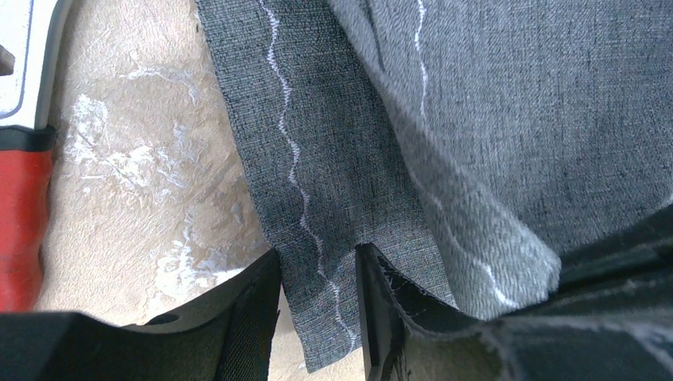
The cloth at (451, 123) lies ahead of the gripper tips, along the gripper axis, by 3.3 cm.
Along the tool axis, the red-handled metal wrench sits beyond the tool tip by 1.7 cm.
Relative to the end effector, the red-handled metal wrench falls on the left.
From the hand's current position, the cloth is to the right.
